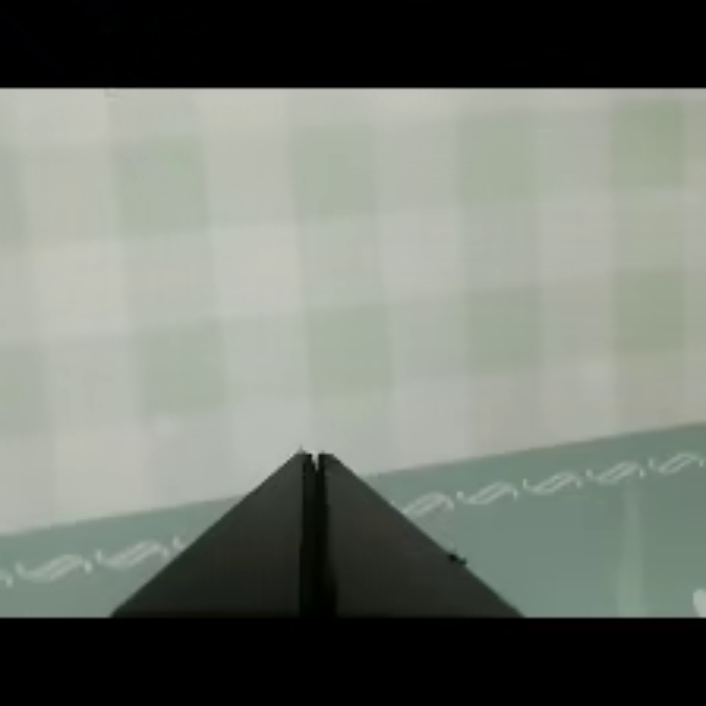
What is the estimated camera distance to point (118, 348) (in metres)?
0.339

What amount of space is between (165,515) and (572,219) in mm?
241

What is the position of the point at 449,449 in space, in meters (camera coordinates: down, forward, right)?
(0.041, 0.372, 0.059)

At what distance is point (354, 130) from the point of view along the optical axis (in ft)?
1.136

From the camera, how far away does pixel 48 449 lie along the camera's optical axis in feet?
1.107

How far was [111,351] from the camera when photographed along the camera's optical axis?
0.338 m

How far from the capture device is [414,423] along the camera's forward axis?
368mm

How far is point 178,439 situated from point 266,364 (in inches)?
2.10

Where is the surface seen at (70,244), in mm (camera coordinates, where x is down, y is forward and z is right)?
(-53, 331, -113)

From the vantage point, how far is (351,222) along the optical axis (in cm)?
35.1

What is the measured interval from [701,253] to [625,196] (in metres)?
0.051

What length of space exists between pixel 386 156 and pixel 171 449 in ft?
0.549

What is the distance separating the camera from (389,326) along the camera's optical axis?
36.0cm

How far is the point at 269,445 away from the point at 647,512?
20.2cm

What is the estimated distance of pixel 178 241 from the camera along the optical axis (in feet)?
1.111

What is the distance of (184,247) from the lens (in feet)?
1.113

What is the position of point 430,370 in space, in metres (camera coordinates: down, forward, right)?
(0.002, 0.366, 0.049)

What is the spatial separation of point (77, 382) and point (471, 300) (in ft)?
0.614
